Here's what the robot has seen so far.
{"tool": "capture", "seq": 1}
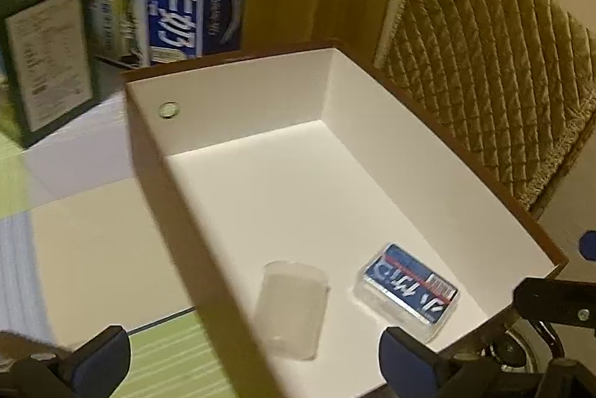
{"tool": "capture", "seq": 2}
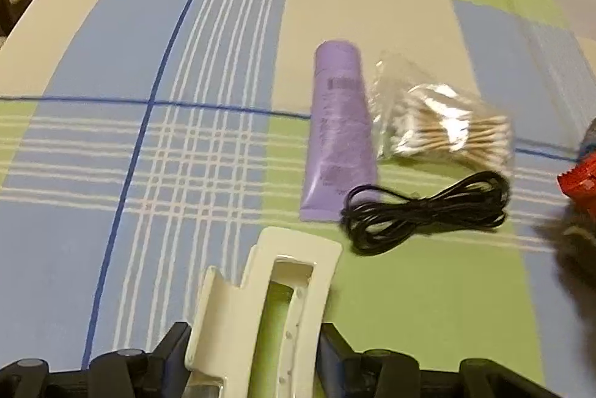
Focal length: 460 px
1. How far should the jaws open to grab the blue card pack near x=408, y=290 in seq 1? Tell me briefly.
Maybe 58 mm.
